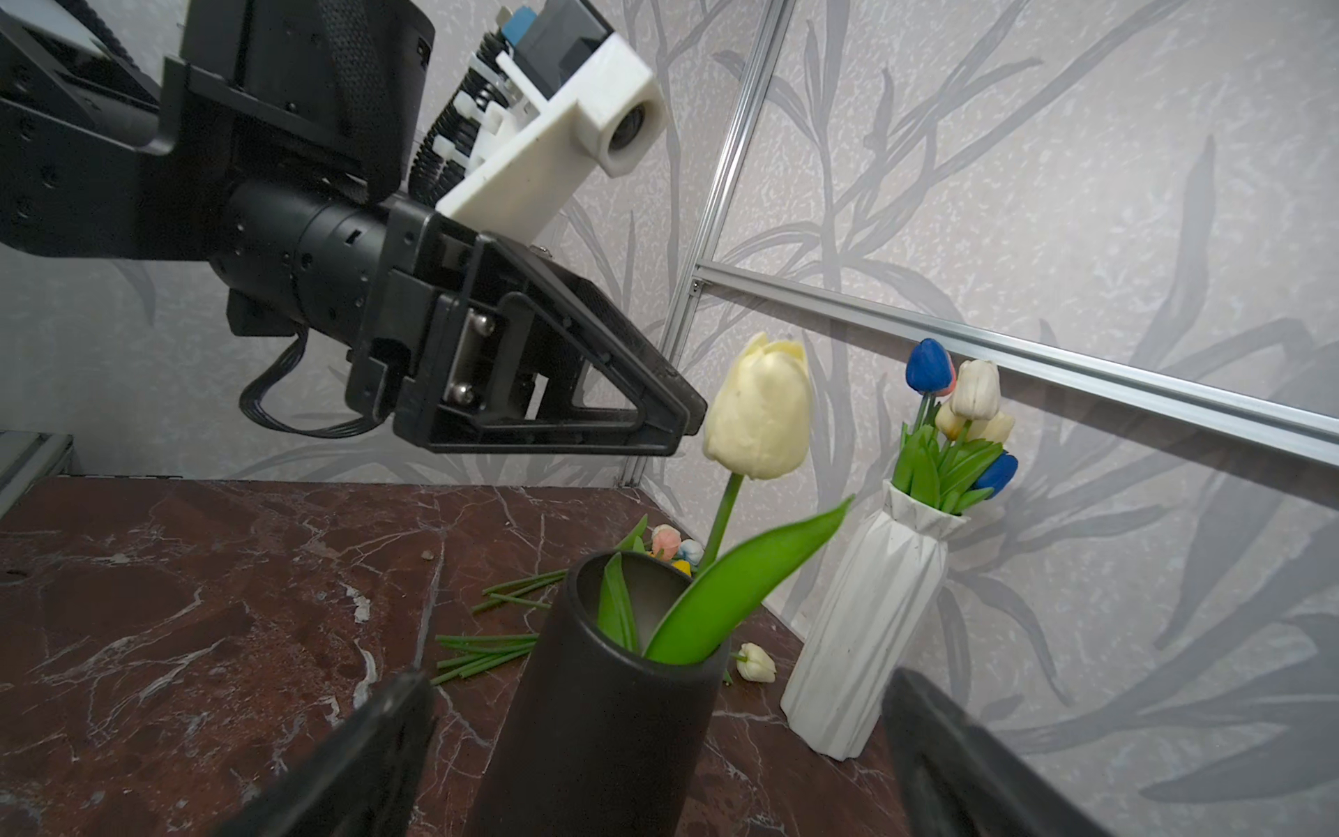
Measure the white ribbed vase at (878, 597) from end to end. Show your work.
Real span: about 23.8 cm
Opposite edges: (809, 746), (923, 504)
Span in pixels = sqrt((923 - 809)^2 + (746 - 504)^2) = 268 px
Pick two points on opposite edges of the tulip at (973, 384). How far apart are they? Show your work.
Real span: about 4.4 cm
Opposite edges: (973, 360), (973, 420)
Span in pixels = 420 - 360 = 60 px
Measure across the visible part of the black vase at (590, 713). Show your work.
Real span: about 7.3 cm
Opposite edges: (519, 686), (698, 754)
Span in pixels = sqrt((698 - 519)^2 + (754 - 686)^2) = 191 px
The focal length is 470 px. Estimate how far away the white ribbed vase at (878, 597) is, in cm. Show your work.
Depth = focal length * real span / span in pixels = 470 * 23.8 / 268 = 41.7 cm
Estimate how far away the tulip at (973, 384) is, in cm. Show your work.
Depth = focal length * real span / span in pixels = 470 * 4.4 / 60 = 34.5 cm
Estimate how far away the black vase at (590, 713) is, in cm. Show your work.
Depth = focal length * real span / span in pixels = 470 * 7.3 / 191 = 18.0 cm
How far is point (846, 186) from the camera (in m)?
0.662
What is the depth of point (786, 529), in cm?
16.2
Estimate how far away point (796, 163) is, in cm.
72.7
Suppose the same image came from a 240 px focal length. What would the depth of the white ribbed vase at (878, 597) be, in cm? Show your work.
Depth = focal length * real span / span in pixels = 240 * 23.8 / 268 = 21.3 cm
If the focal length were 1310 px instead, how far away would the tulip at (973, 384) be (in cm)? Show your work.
Depth = focal length * real span / span in pixels = 1310 * 4.4 / 60 = 96.1 cm
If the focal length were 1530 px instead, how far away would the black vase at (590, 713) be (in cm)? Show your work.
Depth = focal length * real span / span in pixels = 1530 * 7.3 / 191 = 58.5 cm
